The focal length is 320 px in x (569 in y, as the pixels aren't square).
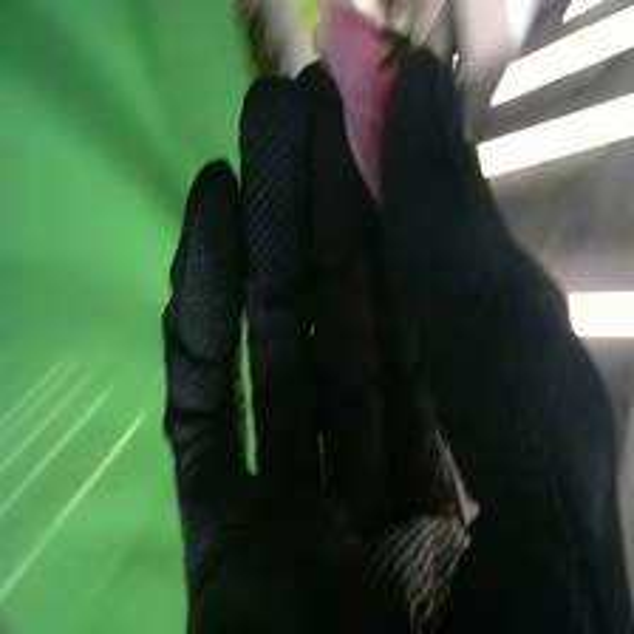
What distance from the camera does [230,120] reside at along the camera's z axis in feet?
3.995

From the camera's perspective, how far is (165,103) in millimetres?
1063

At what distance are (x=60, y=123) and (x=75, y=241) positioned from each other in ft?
0.605

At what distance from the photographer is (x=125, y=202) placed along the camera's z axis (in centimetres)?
99.6

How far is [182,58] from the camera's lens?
1.090 meters

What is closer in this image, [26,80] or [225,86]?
[26,80]

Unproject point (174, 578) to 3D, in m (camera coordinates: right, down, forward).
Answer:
(-0.504, 0.513, 1.095)

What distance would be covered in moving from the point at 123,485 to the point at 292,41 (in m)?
2.440

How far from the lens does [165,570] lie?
1077 millimetres

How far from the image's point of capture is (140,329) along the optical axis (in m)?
1.026

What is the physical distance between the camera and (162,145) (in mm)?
1064

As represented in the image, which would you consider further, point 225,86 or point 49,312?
point 225,86

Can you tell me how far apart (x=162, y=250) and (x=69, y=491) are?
1.557 ft

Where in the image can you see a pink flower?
(363,86)

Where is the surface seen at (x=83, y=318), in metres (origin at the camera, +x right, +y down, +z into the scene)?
(-0.675, 0.006, 0.904)

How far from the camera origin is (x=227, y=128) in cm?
121.2

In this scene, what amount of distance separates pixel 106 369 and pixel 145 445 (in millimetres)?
185

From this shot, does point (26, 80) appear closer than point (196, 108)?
Yes
